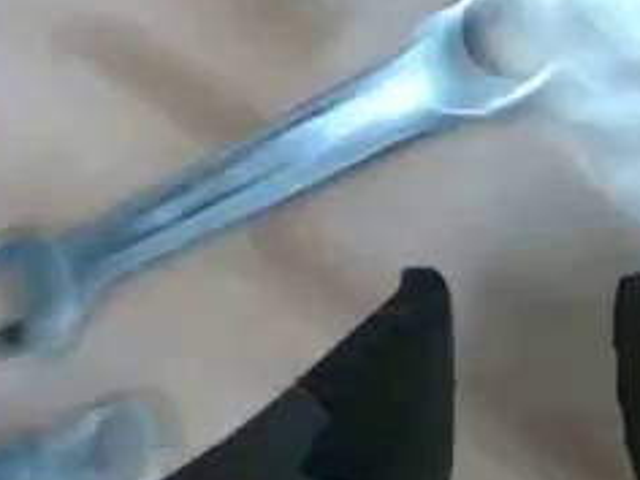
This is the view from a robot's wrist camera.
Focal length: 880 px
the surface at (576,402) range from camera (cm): 11.2
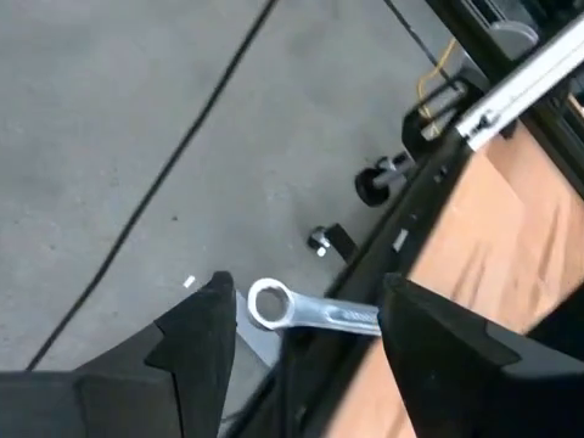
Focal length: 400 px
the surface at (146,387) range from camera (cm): 4.7
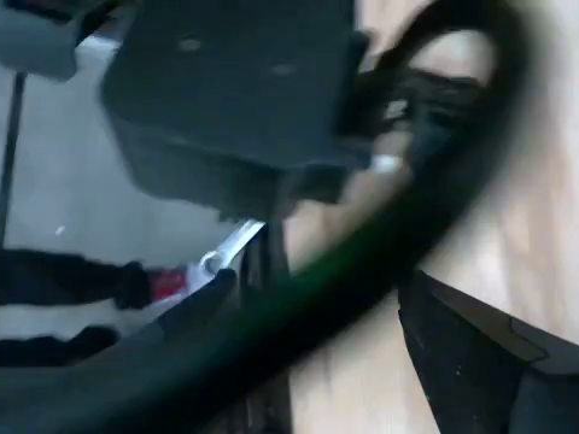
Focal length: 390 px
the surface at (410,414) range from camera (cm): 16.4
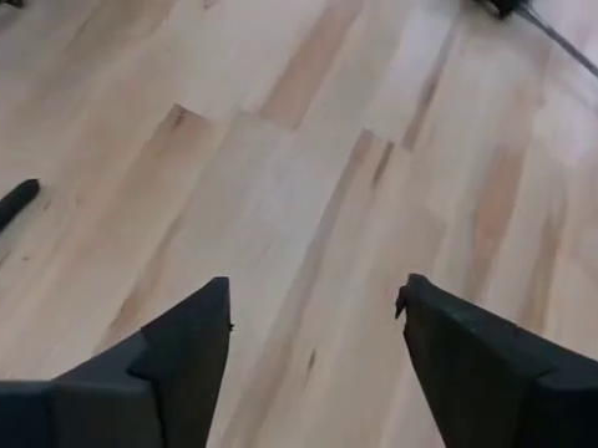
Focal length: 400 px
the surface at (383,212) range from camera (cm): 29.2
